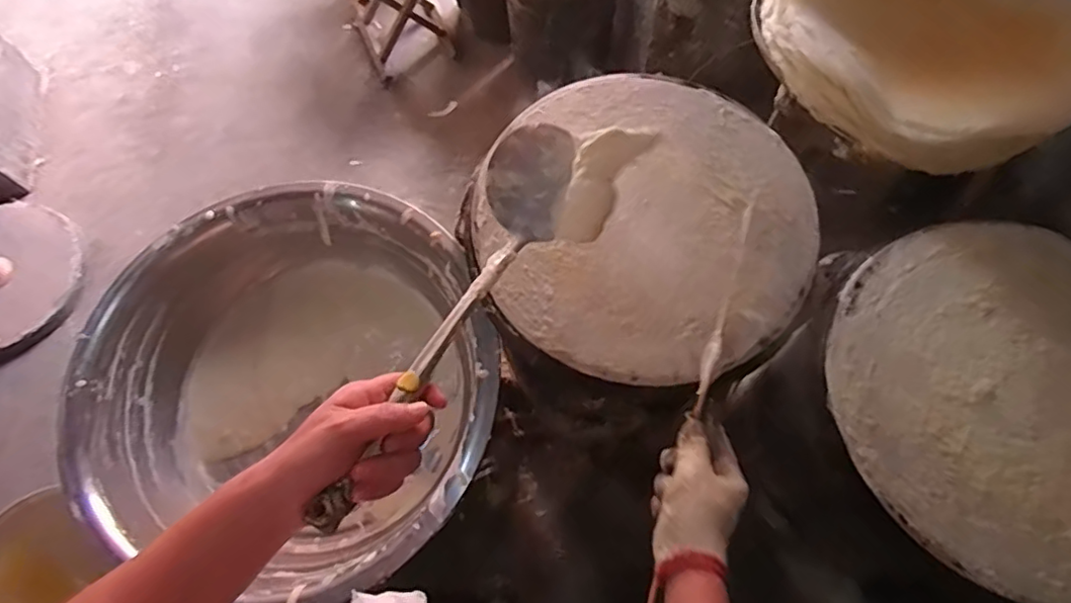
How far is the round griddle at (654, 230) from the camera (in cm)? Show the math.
Edges: (491, 289), (809, 289)
Physical span ≈ 36.6 cm
Span in pixels = 809 − 491 = 318 px
Focal length ≈ 600 px
Distance from the camera = focal length × physical span / span in pixels = 600 × 36.6 / 318 = 69.1 cm
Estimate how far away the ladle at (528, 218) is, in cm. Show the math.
Edges: (551, 125), (336, 528)
Physical span ≈ 34.8 cm
Span in pixels = √((551 − 336)² + (528 − 125)²) = 457 px
Distance from the camera = focal length × physical span / span in pixels = 600 × 34.8 / 457 = 45.7 cm
